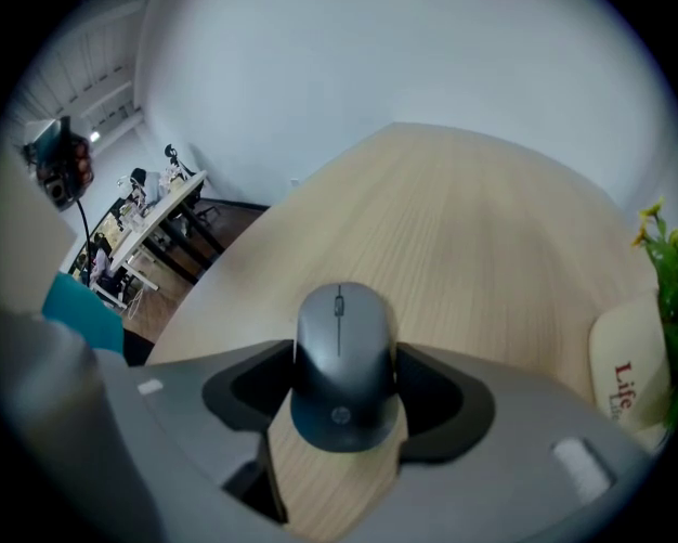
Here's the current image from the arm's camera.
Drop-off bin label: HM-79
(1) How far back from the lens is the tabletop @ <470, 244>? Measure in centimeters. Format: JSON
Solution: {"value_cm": 13.3}
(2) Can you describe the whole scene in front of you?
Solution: My gripper's two jaws are around a dark computer mouse at a light wooden table. To the right is a cream-coloured pot with yellow flowers and the word 'Life' in red, and a plain pale wall rises behind the table. Off to the left, another part of the room has a dark floor, a long cluttered table and what look like people near it.
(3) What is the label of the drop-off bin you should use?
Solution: The drop-off bin label is HM-79.
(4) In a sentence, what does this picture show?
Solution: It shows a gripper with a dark computer mouse between its jaws, at a light wooden table with a potted flowering plant on the right.
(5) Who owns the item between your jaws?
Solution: I can't tell who owns it from the photo.
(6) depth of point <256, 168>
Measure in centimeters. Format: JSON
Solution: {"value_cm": 122.1}
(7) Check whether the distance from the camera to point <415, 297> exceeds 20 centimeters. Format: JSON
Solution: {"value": false}
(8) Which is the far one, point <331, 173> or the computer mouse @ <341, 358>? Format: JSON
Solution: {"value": "point <331, 173>"}
